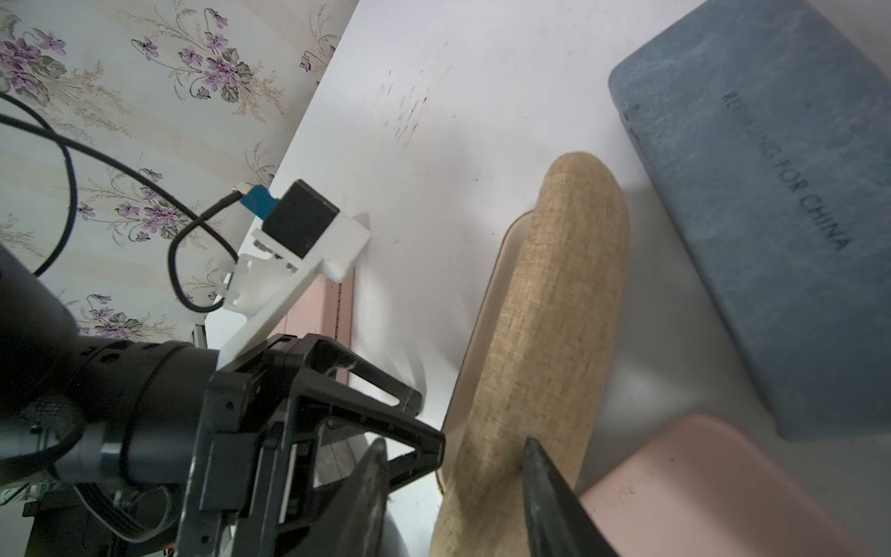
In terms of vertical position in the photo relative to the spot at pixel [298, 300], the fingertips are further down.
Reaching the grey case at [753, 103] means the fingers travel 0.114 m to the right, 0.090 m up and 0.069 m forward.
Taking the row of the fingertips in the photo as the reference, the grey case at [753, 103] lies above it.
